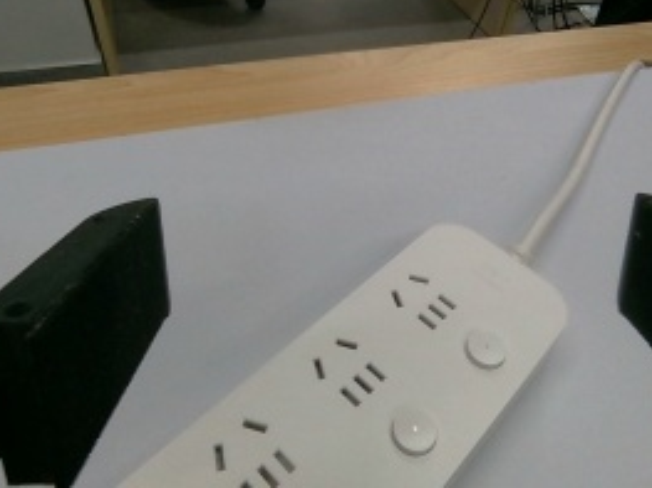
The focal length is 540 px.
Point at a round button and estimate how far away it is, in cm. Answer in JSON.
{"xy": [412, 429], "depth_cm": 17.0}
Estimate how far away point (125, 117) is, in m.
0.350
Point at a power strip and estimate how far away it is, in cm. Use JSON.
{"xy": [368, 407], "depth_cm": 17.6}
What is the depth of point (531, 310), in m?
0.207
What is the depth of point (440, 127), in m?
0.336
